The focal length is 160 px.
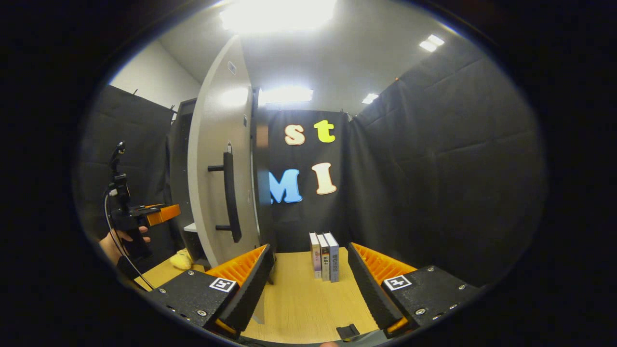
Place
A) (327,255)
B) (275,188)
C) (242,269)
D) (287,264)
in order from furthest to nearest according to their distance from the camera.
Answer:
(275,188), (287,264), (327,255), (242,269)

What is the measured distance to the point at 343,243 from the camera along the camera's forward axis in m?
1.129

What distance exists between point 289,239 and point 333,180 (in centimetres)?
63.0

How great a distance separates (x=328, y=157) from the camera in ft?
4.181

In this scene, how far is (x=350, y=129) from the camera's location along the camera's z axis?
1362 millimetres

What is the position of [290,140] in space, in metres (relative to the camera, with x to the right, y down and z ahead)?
(-0.157, -0.349, 1.267)

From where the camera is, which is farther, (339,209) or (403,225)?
(339,209)

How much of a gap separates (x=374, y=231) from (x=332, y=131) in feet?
3.365

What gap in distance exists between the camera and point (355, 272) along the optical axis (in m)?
0.106

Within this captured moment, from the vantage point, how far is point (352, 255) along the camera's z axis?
0.405ft

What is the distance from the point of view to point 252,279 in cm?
7.9

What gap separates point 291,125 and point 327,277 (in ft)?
4.272

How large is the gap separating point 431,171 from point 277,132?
46.60 inches

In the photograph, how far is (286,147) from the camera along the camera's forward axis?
1.249m

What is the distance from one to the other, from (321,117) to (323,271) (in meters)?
1.380

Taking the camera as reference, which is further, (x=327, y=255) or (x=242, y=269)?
(x=327, y=255)

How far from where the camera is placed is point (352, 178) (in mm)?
1224

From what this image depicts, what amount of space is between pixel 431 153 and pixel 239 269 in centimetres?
88.8

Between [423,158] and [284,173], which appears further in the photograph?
[284,173]

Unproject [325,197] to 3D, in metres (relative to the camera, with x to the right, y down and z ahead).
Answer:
(0.126, 0.183, 1.191)

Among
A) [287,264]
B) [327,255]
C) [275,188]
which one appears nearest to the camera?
[327,255]

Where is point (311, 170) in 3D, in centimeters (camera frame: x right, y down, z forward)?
(1.7, -6.2, 123.1)

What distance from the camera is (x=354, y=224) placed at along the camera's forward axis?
45.07 inches
